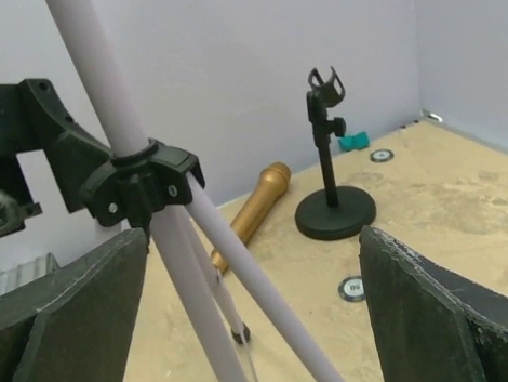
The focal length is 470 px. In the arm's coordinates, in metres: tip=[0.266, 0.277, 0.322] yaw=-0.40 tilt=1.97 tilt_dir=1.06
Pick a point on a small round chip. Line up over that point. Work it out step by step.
Small round chip: pixel (351, 293)
Spot straight below the gripper: below the picture
Error right in the picture ≈ 0.052 m
Error up in the picture ≈ 0.314 m
Picture right, in the arm's axes = (cos(yaw), sin(yaw)) = (cos(-0.40), sin(-0.40)) = (0.921, -0.389)
Picture up, in the arm's axes = (-sin(yaw), cos(yaw)) = (0.389, 0.921)
Move = error right × picture right + error up × picture up = 0.052 × (0.921, -0.389) + 0.314 × (0.389, 0.921) = (0.170, 0.269) m
Goal = tip + move = (0.266, 0.277) + (0.170, 0.269) = (0.436, 0.546) m
Distance to move = √(0.170² + 0.269²) = 0.318 m
Lined up to begin with (within 0.02 m)? 0.318 ≥ 0.02, so no
